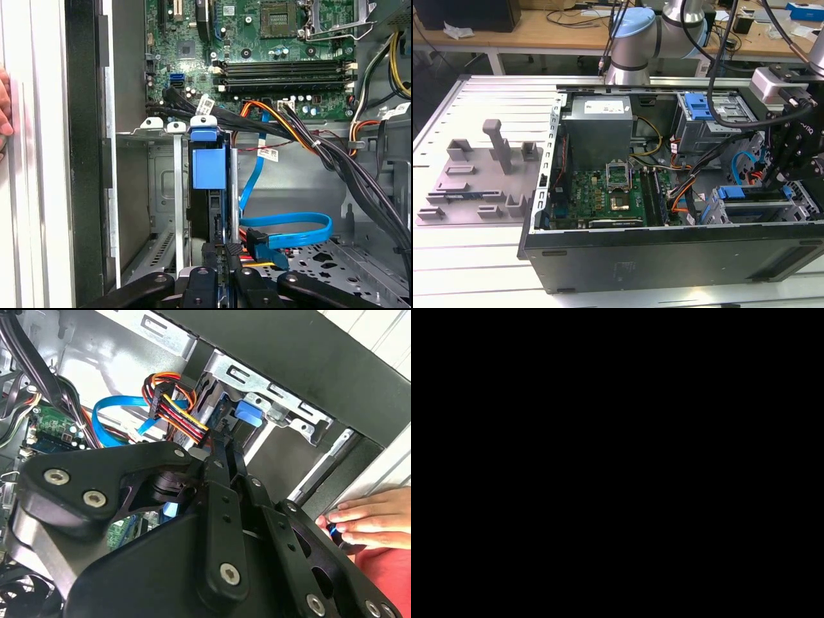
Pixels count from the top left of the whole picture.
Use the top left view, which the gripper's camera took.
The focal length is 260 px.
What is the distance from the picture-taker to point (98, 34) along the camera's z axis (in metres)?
0.16

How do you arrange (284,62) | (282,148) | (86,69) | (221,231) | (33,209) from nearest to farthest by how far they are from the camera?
1. (86,69)
2. (221,231)
3. (284,62)
4. (282,148)
5. (33,209)

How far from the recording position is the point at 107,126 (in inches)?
6.30

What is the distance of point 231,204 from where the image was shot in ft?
0.58

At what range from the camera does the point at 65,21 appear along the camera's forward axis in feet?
0.50

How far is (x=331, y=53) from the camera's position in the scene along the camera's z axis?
0.971 feet

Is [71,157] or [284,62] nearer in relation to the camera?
[71,157]

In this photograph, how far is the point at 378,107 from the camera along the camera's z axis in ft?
0.99

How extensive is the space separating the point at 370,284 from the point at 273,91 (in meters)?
0.21

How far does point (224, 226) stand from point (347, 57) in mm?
253

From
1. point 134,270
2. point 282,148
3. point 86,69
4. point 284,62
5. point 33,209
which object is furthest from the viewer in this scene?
point 33,209

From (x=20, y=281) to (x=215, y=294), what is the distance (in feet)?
1.25

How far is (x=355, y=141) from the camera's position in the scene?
0.891 feet

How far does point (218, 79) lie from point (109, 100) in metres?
0.16

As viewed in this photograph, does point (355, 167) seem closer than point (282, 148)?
Yes

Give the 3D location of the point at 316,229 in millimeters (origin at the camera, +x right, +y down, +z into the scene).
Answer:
(143, 92, 321)

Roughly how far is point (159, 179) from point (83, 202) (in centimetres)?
17.1

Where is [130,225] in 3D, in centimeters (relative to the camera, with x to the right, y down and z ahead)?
(-6.9, 6.5, 24.1)

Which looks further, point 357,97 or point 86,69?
point 357,97

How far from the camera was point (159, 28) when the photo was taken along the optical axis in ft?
1.00

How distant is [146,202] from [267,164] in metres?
0.16

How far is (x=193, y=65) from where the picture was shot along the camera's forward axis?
305 mm

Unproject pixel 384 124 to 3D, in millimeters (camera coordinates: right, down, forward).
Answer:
(166, -30, 232)
